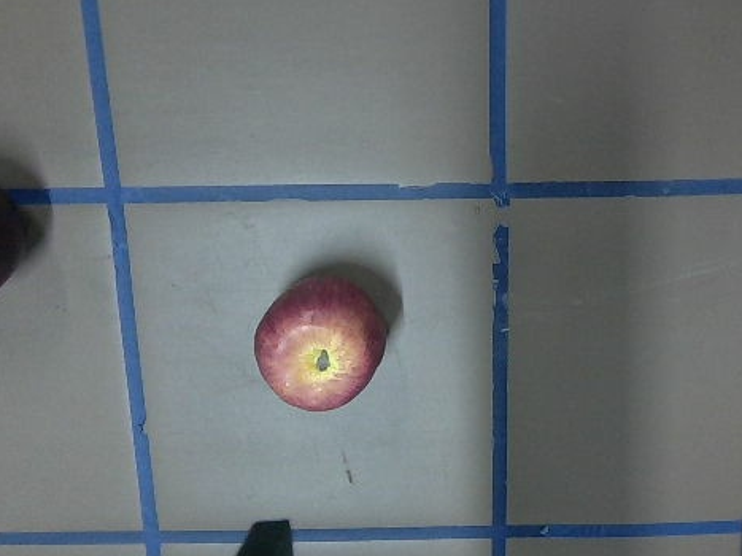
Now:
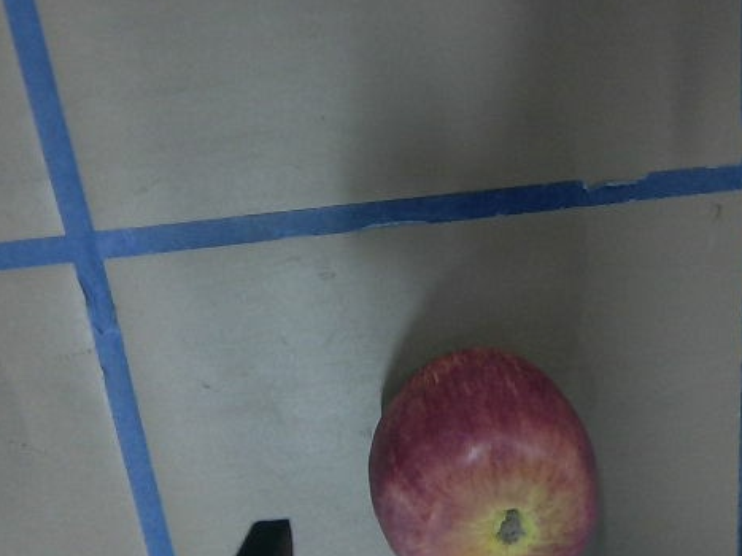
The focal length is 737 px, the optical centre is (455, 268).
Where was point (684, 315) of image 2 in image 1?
[457, 270]
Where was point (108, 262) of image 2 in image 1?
[126, 205]
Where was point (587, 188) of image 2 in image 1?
[400, 188]
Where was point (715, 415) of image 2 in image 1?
[478, 336]
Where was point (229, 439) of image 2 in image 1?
[183, 319]
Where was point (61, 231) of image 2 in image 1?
[102, 184]
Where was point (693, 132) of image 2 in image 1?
[461, 162]
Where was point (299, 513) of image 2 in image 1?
[221, 373]
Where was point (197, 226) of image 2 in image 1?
[178, 189]
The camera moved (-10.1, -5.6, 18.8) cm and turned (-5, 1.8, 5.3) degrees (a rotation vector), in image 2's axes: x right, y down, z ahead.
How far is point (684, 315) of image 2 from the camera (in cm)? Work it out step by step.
Match in image 1: (457, 270)
Lens distortion: small
Corrected for the turn = (457, 270) rotated by (5, -1.8, -5.3) degrees = (431, 206)
Parallax in x = 431 - 684 = -253 px
Pixels from centre = 431 - 455 = -24 px
Depth = (focal length * move right - pixels from centre * move ahead) / parallax = (737 * (-10.1) - (-24) * 18.8) / (-253) = (-7443.7 - (-451.2)) / (-253) = -6992.5 / (-253) = 27.6 cm
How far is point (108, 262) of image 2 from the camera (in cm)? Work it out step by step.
Match in image 1: (126, 205)
Lens distortion: small
Corrected for the turn = (126, 205) rotated by (5, -1.8, -5.3) degrees = (87, 171)
Parallax in y = 171 - 262 = -91 px
Pixels from centre = 171 - 268 = -97 px
Depth = (focal length * move down - pixels from centre * move ahead) / parallax = (737 * (-5.6) - (-97) * 18.8) / (-91) = (-4127.2 - (-1823.6)) / (-91) = -2303.6 / (-91) = 25.3 cm
